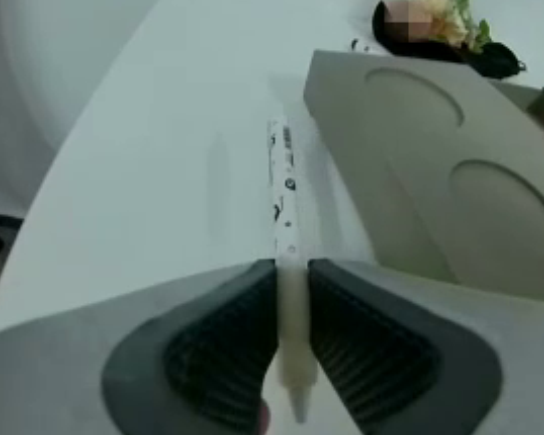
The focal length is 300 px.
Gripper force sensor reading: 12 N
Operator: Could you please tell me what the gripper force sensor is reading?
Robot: The gripper force sensor is reading 12 N.
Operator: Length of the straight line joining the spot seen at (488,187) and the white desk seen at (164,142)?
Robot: About 21.5 centimeters apart.
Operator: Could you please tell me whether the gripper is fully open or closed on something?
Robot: The gripper is closed on a slim white object.
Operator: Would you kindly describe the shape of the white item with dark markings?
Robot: Long, thin and straight
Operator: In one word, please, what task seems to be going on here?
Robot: Grasping
